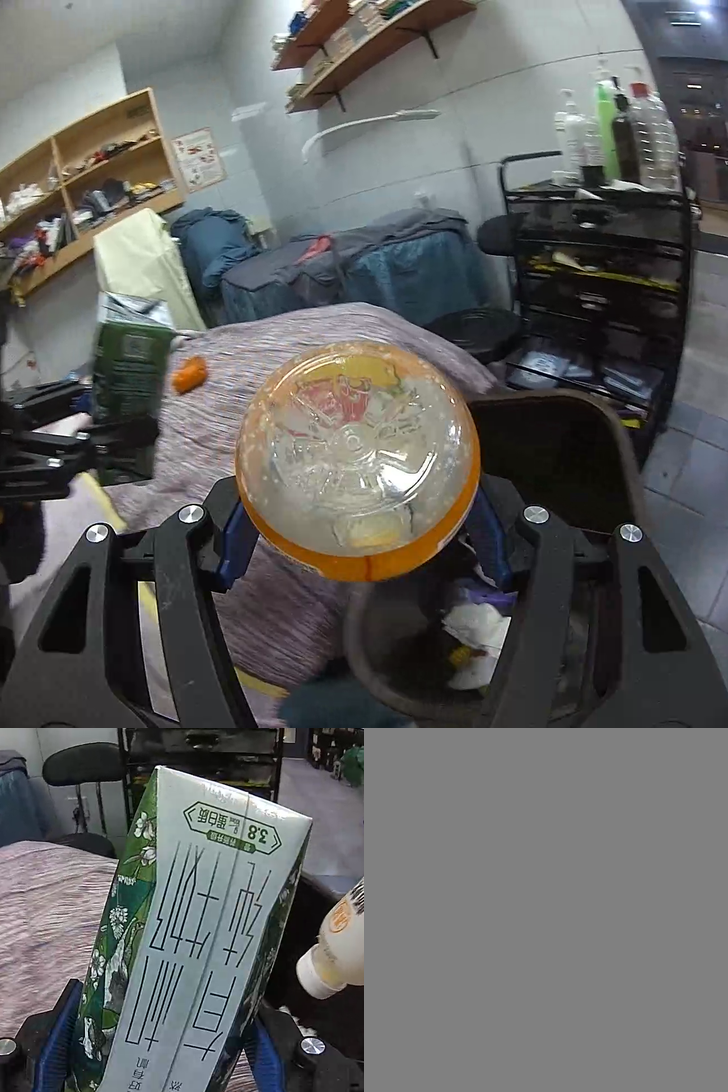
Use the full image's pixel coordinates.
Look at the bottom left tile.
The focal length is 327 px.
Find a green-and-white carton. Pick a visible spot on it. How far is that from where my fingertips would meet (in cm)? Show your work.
Where the fingertips would meet: pixel (160, 986), depth ~ 13.1 cm
Green-and-white carton: pixel (186, 948), depth ~ 7.6 cm
Ahead = object depth - fingertip depth = 7.6 - 13.1 = -5.5 cm
Right of the fingertips ~ 0.6 cm
Down from the fingertips ~ -2.4 cm
Straight-line distance = sqrt(ahead**2 + right**2 + down**2) = sqrt((-5.5)**2 + 0.6**2 + (-2.4)**2) = 6.0 cm
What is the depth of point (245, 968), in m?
0.077
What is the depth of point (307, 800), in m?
2.527
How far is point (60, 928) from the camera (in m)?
0.284
